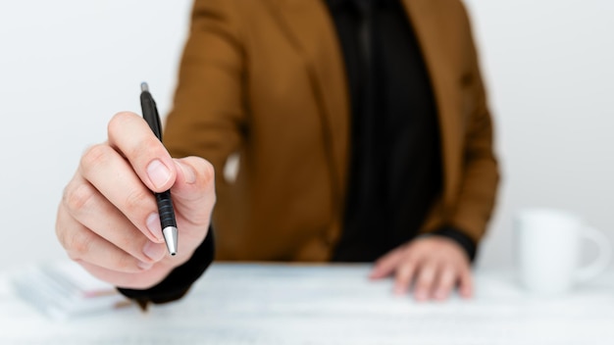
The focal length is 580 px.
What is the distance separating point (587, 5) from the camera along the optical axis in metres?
1.74

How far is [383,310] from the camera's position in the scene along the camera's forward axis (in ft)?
2.49

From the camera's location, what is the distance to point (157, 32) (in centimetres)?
143

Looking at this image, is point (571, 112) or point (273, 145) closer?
point (273, 145)

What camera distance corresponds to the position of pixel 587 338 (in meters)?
0.67

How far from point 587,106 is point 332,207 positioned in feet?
3.68

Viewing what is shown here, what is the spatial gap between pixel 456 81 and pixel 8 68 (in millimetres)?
801

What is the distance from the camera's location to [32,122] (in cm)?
100

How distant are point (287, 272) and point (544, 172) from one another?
1.26 metres

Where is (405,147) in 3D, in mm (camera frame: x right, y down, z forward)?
(194, -49, 1135)

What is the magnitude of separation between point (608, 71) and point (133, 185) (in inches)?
69.1

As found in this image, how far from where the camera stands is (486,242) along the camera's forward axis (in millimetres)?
1915

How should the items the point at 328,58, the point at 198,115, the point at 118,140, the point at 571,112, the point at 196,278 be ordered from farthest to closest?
the point at 571,112
the point at 328,58
the point at 198,115
the point at 196,278
the point at 118,140

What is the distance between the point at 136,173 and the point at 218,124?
1.50 ft

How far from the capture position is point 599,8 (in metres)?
1.74

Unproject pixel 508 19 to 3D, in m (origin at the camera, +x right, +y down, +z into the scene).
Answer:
(0.61, -0.46, 1.73)

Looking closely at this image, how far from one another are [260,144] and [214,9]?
10.0 inches

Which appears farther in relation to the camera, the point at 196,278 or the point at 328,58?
the point at 328,58

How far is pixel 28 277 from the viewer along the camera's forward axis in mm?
829

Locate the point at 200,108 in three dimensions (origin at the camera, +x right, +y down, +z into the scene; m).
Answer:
(-0.16, -0.10, 0.89)

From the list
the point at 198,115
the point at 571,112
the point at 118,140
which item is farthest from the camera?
the point at 571,112

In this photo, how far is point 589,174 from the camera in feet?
6.12

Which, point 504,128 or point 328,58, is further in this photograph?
point 504,128
